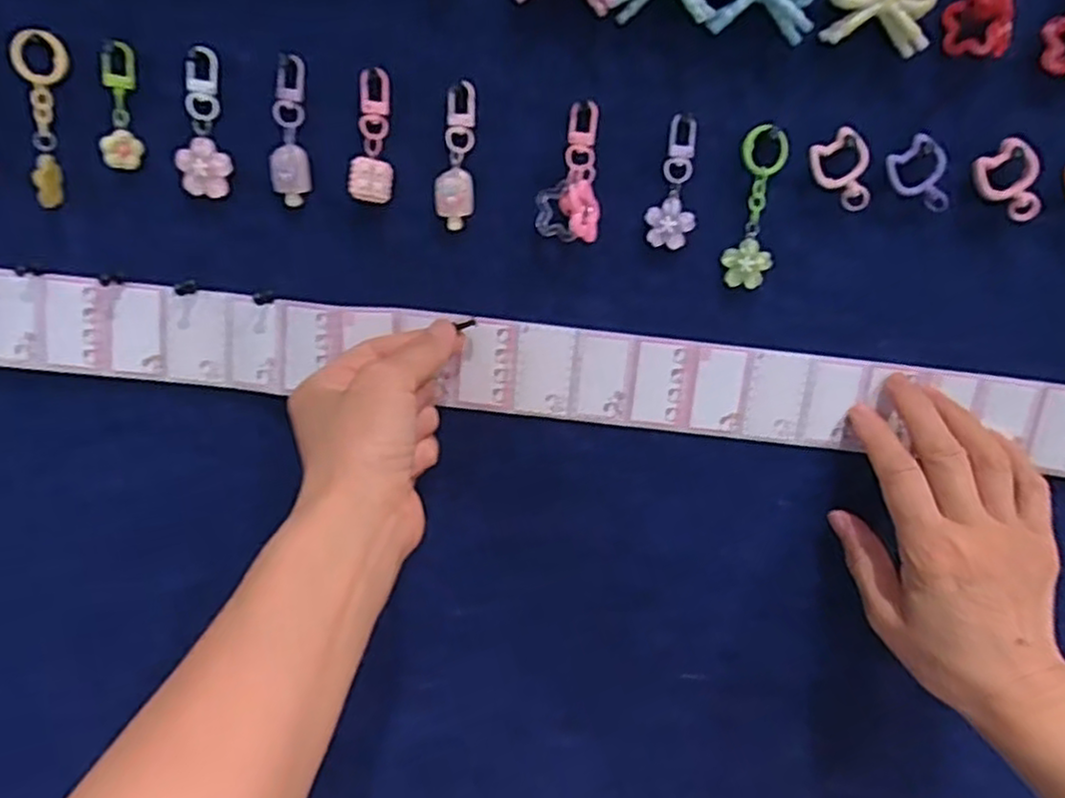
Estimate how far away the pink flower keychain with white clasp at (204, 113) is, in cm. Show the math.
Endpoints: (191, 47), (212, 200)
Actual size ≈ 7.7 cm
Size in pixels = √((212 − 191)² + (200 − 47)²) = 154 px
Focal length ≈ 730 px
Depth = focal length × actual size / size in pixels = 730 × 7.7 / 154 = 36.5 cm
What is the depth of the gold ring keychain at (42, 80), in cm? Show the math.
Endpoints: (41, 28), (41, 207)
Actual size ≈ 8.8 cm
Size in pixels = 207 − 28 = 179 px
Depth = focal length × actual size / size in pixels = 730 × 8.8 / 179 = 35.9 cm
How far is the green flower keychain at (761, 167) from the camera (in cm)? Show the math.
Endpoints: (772, 123), (742, 290)
Actual size ≈ 8.6 cm
Size in pixels = √((772 − 742)² + (290 − 123)²) = 170 px
Depth = focal length × actual size / size in pixels = 730 × 8.6 / 170 = 36.9 cm
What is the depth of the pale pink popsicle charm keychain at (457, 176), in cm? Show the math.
Endpoints: (457, 82), (453, 232)
Actual size ≈ 7.5 cm
Size in pixels = √((457 − 453)² + (232 − 82)²) = 150 px
Depth = focal length × actual size / size in pixels = 730 × 7.5 / 150 = 36.5 cm
